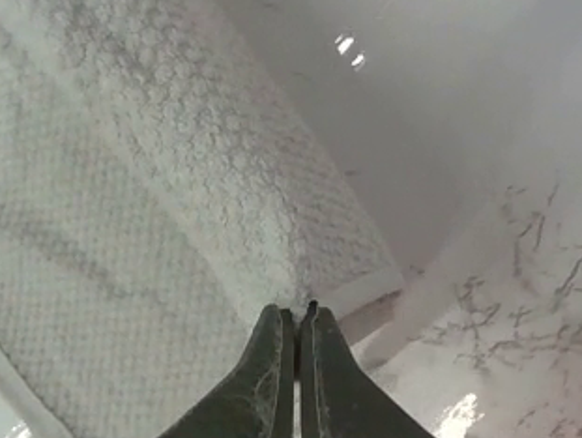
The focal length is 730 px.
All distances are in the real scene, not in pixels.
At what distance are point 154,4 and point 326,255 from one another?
2.60 inches

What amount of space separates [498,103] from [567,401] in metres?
0.093

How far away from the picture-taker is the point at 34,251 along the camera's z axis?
28.4 cm

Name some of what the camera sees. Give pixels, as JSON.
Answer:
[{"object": "towel", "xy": [88, 130]}]

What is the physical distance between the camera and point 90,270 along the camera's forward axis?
276 mm

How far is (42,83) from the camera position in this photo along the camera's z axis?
276mm

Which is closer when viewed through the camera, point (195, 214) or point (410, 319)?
point (195, 214)

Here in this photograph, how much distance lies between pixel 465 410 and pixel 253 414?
15.7 cm

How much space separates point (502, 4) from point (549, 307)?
0.303ft

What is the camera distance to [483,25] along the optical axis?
220 mm

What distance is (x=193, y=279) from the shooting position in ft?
0.857

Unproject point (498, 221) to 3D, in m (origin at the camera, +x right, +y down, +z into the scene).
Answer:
(0.064, 0.001, 0.223)

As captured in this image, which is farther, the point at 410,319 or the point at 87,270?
the point at 87,270

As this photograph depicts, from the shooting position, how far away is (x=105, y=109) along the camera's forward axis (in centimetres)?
16.9

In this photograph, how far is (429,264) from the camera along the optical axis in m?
0.231

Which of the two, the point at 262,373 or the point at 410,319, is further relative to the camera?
the point at 410,319

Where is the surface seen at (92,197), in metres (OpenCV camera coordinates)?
(-0.073, -0.008, 0.273)

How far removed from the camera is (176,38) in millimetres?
159
